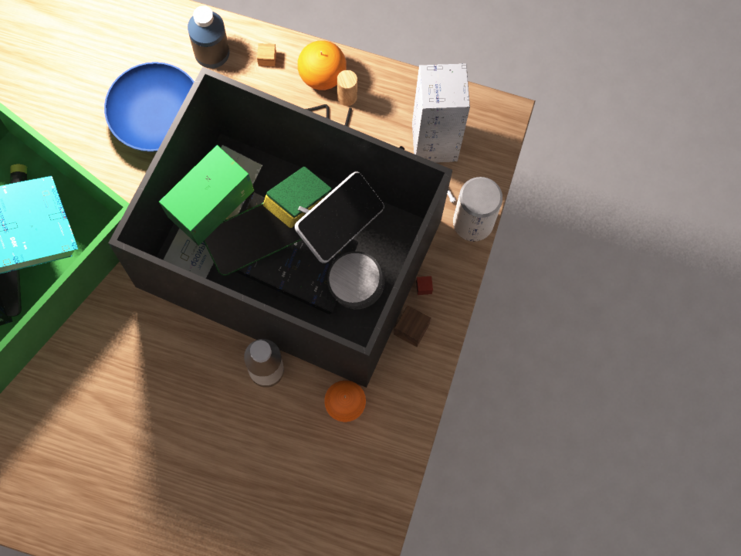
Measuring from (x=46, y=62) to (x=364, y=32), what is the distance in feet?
3.558

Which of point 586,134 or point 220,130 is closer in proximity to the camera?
point 220,130

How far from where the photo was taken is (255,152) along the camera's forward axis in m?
1.921

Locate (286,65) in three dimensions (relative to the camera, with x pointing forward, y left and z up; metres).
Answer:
(1.971, 0.141, 0.358)

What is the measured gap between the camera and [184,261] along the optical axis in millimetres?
1780

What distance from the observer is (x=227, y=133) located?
1.914m

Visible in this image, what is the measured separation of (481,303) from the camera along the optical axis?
105.74 inches

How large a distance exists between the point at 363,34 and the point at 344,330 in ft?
4.080

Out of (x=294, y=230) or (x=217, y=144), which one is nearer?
(x=294, y=230)

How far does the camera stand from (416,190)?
5.885ft

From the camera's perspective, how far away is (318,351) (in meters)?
1.719

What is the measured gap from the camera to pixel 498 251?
2.723 m

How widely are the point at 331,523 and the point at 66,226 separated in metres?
0.599

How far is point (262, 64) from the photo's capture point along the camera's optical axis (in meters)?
1.962

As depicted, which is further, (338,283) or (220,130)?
(220,130)

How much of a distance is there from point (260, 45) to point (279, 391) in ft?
1.906

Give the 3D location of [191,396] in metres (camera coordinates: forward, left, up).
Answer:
(1.806, 0.277, -0.183)
